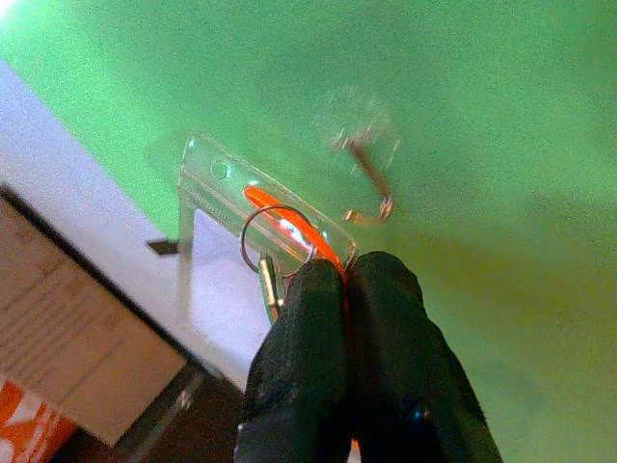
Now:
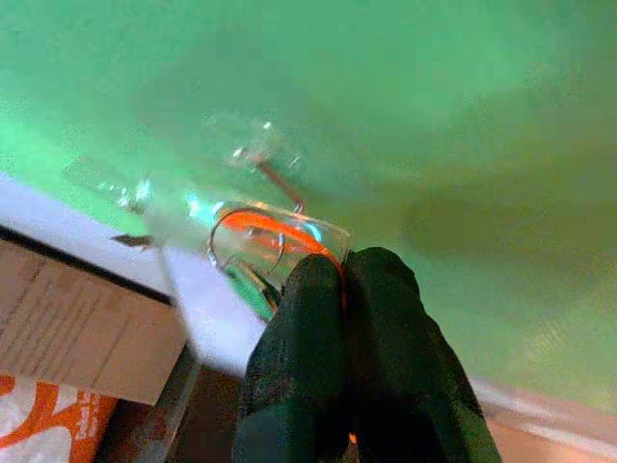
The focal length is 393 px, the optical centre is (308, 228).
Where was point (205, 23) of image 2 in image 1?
out of view
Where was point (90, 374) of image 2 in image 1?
[62, 388]
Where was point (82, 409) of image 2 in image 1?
[36, 427]
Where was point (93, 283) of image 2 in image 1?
[101, 294]
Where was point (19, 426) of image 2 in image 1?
out of view
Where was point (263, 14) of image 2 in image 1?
out of view
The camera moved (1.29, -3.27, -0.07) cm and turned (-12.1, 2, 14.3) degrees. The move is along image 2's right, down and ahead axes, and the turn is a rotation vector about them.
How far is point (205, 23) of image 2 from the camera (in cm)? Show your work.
In image 1: out of view, so can't triangulate
Depth ≈ 7.2 cm
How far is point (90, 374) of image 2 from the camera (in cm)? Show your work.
In image 1: (62, 388)
Lens distortion: small
Corrected for the turn = (62, 388) rotated by (12.1, -2, -14.3) degrees = (97, 354)
Disparity in y = 354 - 374 = -20 px
Pixels from centre = 354 - 228 = 126 px
Depth = (focal length * move down - pixels from centre * move ahead) / disparity = (393 * (-3.27) - 126 * (-0.07)) / (-20) = (-1285.11 - (-8.82)) / (-20) = -1276.29 / (-20) = 63.8 cm
